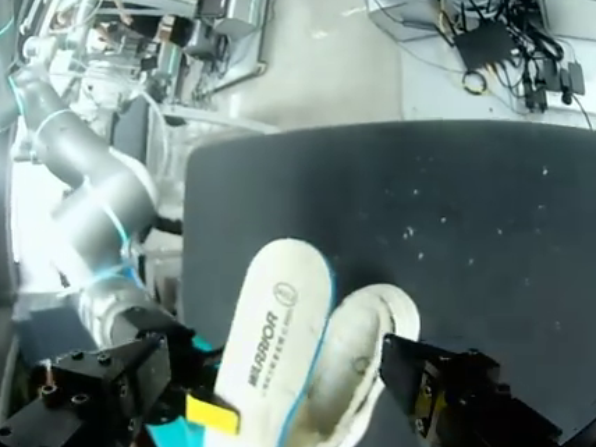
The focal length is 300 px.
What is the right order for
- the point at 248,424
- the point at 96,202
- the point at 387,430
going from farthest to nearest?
the point at 96,202, the point at 387,430, the point at 248,424

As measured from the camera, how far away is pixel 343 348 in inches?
12.04

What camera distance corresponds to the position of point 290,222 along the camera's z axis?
39.1 cm

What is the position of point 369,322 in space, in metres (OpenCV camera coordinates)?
(0.073, 0.097, 0.276)

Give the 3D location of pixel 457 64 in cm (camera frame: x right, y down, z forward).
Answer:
(53.0, -52.0, 75.9)

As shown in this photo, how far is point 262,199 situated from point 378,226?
20.1 centimetres

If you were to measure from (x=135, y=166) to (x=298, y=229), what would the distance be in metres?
0.228

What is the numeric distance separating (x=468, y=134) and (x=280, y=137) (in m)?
0.259

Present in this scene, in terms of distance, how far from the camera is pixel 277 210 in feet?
1.346

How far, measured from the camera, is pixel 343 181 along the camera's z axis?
1.067ft

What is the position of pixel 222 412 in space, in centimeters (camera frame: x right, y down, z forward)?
(-4.9, 12.7, 16.4)

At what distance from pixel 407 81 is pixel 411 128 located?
81.7 cm

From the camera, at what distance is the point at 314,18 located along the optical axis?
4.342 ft

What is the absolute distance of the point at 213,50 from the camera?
73.93 inches

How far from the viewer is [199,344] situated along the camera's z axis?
58.2cm

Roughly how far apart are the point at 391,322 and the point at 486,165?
0.156 m

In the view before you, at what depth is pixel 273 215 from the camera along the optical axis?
0.416 m

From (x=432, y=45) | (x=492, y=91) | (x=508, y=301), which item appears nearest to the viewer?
(x=508, y=301)

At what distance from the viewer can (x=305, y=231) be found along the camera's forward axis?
368 millimetres

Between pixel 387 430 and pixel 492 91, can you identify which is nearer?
pixel 387 430

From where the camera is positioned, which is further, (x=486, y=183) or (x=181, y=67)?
(x=181, y=67)

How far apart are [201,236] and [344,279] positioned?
0.380 metres

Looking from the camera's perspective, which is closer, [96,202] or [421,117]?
[96,202]
